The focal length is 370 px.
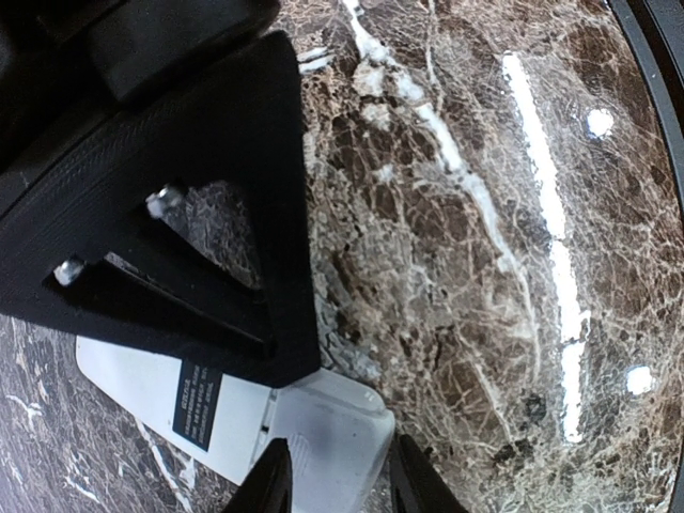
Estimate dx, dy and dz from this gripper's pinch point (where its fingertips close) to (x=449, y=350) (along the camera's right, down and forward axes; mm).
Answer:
(33, -26, 14)

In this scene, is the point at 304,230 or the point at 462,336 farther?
the point at 462,336

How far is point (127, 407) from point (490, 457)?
0.452ft

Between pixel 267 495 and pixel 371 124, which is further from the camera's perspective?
pixel 371 124

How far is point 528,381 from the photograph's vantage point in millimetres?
98

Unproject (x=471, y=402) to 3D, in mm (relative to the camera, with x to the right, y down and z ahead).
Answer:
(44, 45, 103)

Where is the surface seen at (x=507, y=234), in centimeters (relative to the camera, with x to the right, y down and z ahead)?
(5.2, -0.7, 10.1)

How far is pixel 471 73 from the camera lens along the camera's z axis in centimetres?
10.3

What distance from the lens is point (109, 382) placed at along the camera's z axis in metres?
0.128

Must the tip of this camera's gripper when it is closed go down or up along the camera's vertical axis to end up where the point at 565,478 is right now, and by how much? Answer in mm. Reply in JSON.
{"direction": "down", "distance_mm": 21}

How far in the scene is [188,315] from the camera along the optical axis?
7.7 centimetres

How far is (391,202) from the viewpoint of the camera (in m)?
0.111

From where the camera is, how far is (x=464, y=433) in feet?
0.341

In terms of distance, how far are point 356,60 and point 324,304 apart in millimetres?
84

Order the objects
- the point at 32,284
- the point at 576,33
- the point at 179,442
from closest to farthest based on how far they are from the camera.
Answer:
the point at 32,284, the point at 576,33, the point at 179,442

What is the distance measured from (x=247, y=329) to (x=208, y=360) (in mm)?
12

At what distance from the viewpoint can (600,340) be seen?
0.298 ft

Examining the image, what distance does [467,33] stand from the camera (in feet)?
0.337

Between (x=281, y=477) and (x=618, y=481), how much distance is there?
11.7cm

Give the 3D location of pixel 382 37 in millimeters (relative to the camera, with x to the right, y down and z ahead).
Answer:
(17, -77, 112)

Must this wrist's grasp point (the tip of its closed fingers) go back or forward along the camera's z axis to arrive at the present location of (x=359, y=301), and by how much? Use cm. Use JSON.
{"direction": "forward", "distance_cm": 2.2}

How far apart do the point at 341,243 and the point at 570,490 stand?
4.71 inches

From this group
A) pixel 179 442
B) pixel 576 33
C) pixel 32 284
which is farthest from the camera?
pixel 179 442

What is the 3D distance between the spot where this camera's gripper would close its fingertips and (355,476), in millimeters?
11

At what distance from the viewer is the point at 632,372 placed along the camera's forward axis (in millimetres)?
87
